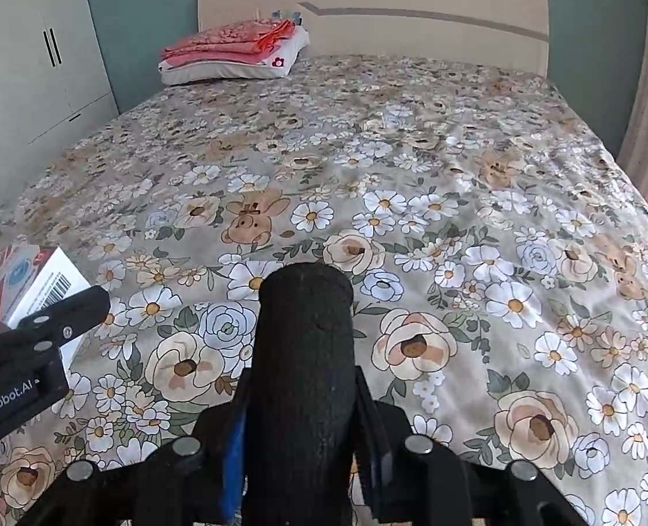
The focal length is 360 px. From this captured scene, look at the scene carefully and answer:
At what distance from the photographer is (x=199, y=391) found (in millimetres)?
329

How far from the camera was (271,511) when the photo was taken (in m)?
0.070

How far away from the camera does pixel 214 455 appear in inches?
2.78

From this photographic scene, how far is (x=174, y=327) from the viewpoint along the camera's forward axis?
0.387 m

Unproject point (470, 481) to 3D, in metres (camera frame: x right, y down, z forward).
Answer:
(0.035, 0.049, 0.065)

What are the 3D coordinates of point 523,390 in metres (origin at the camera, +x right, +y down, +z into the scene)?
(0.208, 0.126, 0.308)

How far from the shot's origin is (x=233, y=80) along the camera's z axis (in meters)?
1.380

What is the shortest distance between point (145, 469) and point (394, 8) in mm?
1804

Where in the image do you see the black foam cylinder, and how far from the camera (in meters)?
(301, 406), 0.086 meters

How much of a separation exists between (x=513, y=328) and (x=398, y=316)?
140 mm

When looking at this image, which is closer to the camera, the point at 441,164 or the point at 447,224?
the point at 447,224

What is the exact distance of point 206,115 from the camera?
1022 millimetres

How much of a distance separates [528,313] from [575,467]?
0.197 m

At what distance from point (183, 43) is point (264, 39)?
1.414 feet

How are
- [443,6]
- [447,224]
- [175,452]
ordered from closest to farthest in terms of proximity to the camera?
1. [175,452]
2. [447,224]
3. [443,6]

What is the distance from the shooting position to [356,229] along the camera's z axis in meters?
0.510

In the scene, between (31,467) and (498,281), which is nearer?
(31,467)

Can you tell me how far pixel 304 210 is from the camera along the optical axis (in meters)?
0.551
